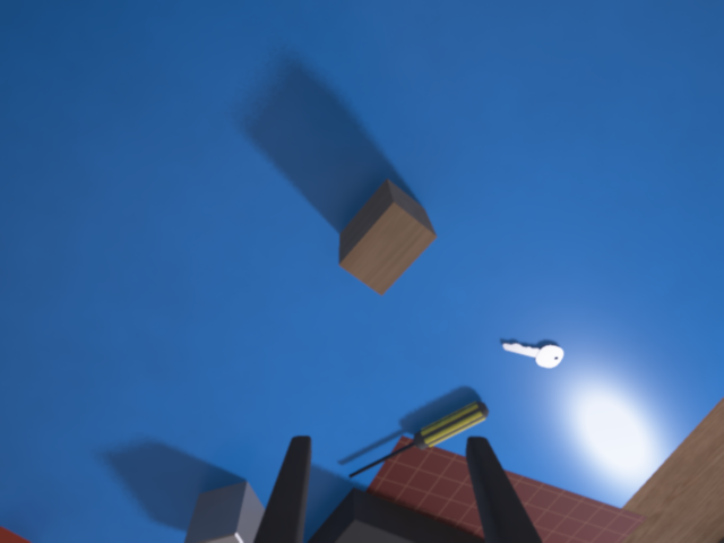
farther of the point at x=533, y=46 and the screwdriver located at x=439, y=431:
screwdriver located at x=439, y=431
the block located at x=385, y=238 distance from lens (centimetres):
28.1
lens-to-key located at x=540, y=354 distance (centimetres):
37.6
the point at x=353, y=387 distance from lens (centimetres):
38.9
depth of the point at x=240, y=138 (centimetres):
30.1
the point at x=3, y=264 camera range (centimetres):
33.3
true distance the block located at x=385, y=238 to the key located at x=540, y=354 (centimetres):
17.6
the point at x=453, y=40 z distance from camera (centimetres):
28.1
